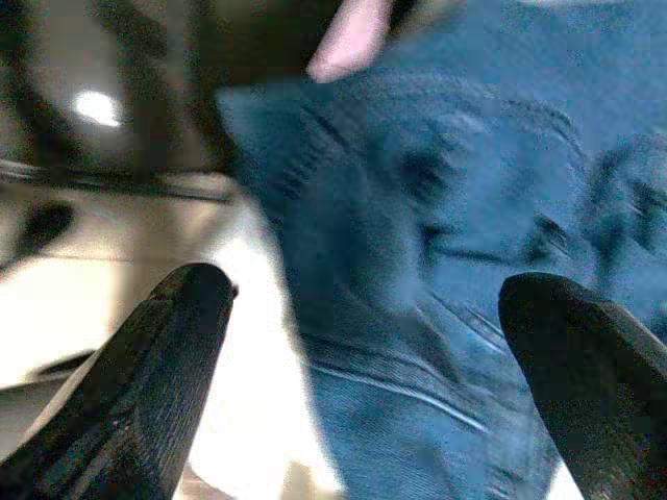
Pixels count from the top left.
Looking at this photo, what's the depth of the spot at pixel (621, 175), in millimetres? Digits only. 207
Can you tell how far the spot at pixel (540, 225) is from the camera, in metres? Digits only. 0.168
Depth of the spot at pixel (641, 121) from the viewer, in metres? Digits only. 0.204
